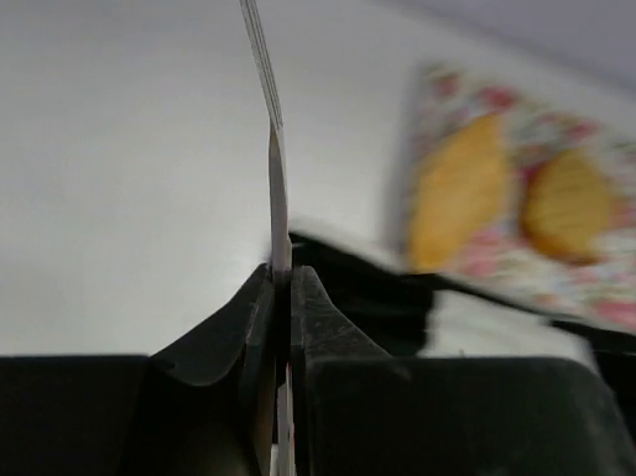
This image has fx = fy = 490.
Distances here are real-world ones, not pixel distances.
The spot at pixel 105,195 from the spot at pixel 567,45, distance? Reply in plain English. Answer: Approximately 0.488 m.
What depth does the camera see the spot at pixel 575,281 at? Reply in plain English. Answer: 0.473 m or so.
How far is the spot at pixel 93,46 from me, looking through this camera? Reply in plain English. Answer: Approximately 0.382 m.
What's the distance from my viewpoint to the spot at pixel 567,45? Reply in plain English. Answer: Roughly 0.516 m.
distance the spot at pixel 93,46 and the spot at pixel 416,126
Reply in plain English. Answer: Close to 0.293 m.
